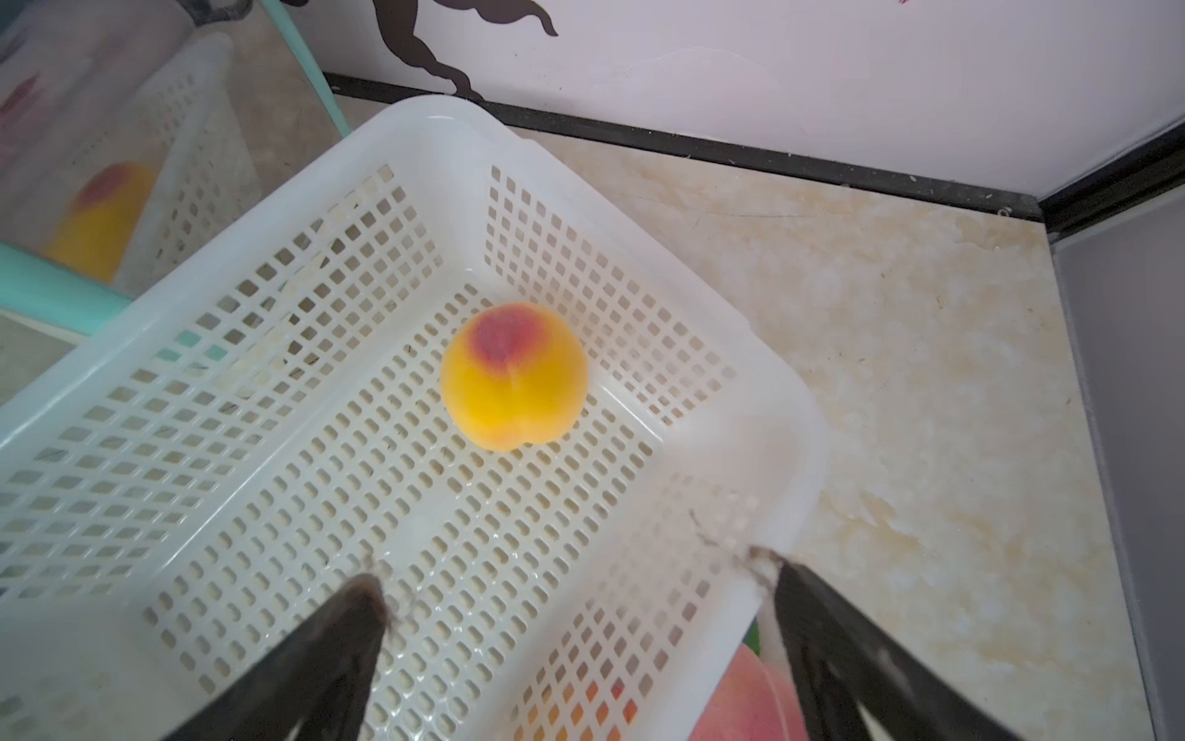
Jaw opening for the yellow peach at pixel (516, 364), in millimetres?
I'd estimate 79 mm.

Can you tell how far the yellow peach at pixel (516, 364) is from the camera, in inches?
8.2 in, roughly.

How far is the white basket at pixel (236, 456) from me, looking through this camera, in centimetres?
About 23.8 cm from the camera.

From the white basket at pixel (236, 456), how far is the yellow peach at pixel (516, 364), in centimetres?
~17.5 cm

